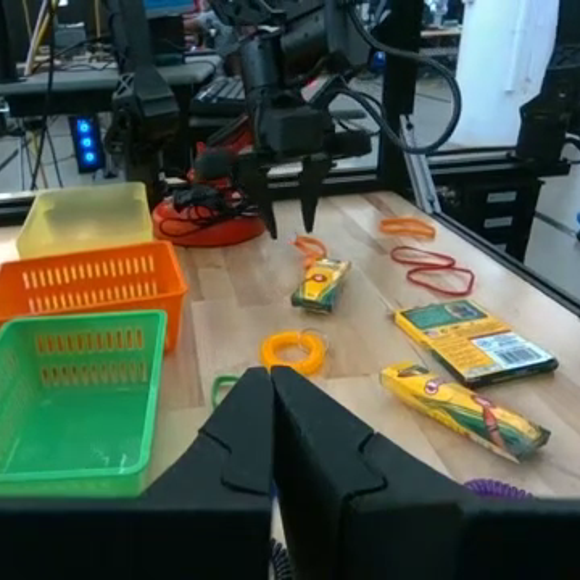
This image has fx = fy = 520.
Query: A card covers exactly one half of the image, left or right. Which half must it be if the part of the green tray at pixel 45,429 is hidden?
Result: Left
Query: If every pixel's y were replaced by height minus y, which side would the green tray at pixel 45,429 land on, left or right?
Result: Left
